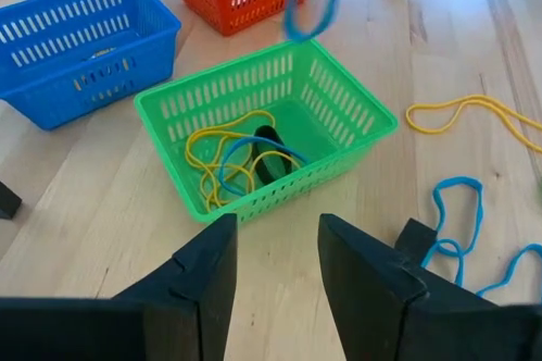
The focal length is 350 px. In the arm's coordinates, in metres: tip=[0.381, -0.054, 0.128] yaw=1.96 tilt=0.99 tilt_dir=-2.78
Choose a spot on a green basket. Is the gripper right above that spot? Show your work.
Green basket: pixel (263, 142)
Where the gripper would land: (253, 327)
Offset right in the picture: about 0.009 m
Offset up in the picture: about 0.133 m
Picture right, in the arm's axes = (cos(yaw), sin(yaw)) = (cos(1.96), sin(1.96)) = (-0.379, 0.925)
Picture up, in the arm's axes = (-sin(yaw), cos(yaw)) = (-0.925, -0.379)
Move = offset right * picture right + offset up * picture up = 0.009 * (-0.379, 0.925) + 0.133 * (-0.925, -0.379) = (-0.126, -0.042) m
New position = tip + move = (0.381, -0.054) + (-0.126, -0.042) = (0.255, -0.096) m
Length of the move = sqrt((-0.126)^2 + (-0.042)^2) = 0.133 m
Lined up (within 0.02 m)? 0.133 >= 0.02, so no
